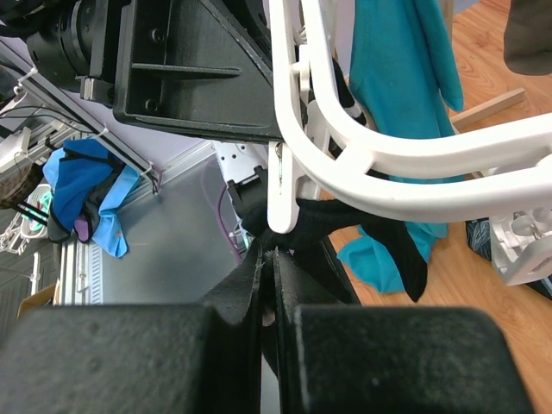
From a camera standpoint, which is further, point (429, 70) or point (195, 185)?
point (195, 185)

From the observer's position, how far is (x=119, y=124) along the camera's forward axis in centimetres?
70.2

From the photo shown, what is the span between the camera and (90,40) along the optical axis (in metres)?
0.170

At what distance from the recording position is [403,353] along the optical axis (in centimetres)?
3.1

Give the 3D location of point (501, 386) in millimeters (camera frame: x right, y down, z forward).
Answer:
(20, 16, 29)

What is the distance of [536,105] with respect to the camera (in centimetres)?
52.3

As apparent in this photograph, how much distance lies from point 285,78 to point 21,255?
9.681ft

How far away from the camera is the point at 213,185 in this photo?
0.739m

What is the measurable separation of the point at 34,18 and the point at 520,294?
0.550m

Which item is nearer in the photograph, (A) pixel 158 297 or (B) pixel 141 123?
(B) pixel 141 123

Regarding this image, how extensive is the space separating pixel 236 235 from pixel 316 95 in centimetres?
54.8

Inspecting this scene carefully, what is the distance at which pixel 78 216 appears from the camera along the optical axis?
0.814 meters

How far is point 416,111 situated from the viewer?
316mm

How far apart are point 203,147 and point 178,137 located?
6.2 cm

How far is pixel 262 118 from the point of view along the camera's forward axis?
0.121m

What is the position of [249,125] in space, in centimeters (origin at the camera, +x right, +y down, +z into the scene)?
(-0.8, -3.0, 12.6)

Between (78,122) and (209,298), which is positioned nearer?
(209,298)
